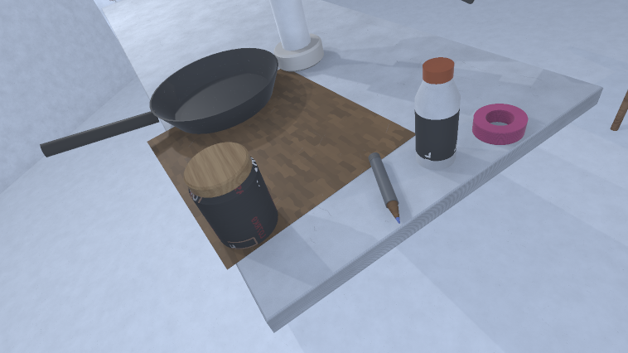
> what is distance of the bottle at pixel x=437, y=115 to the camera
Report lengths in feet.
Approximately 1.2 feet.
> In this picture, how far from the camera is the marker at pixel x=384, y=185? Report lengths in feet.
Approximately 1.3 feet.
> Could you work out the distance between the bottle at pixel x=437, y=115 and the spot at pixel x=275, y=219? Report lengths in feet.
Approximately 0.7 feet.
